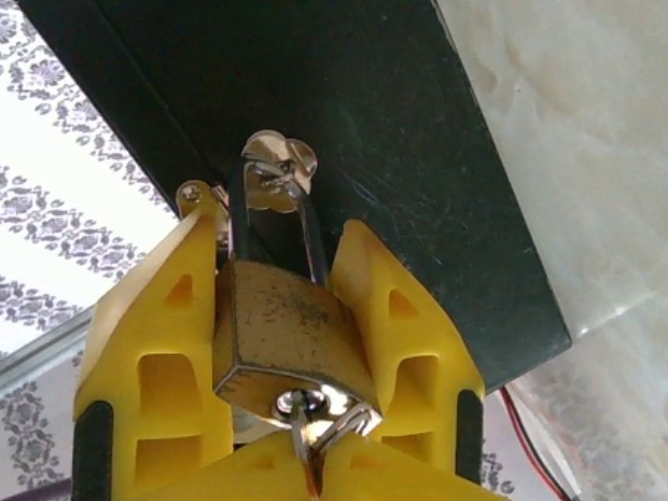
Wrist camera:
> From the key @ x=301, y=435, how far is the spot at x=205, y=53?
Approx. 9.0 cm
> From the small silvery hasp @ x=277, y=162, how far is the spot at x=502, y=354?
Approx. 10.3 cm
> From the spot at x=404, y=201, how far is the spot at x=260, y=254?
Approx. 4.4 cm
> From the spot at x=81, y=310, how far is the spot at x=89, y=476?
Approx. 82.2 cm
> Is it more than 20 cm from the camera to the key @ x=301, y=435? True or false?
False
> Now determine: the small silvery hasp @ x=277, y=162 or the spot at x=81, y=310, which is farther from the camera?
The spot at x=81, y=310
